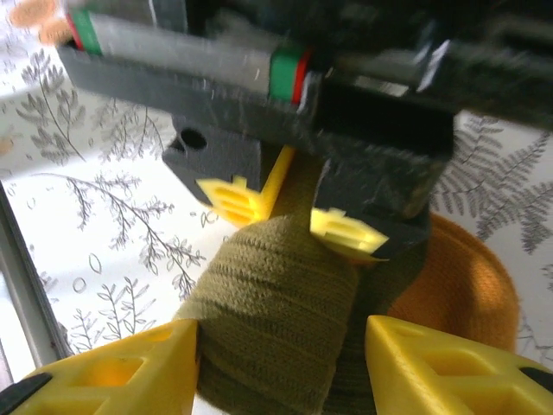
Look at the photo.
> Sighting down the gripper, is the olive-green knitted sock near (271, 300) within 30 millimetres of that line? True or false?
True
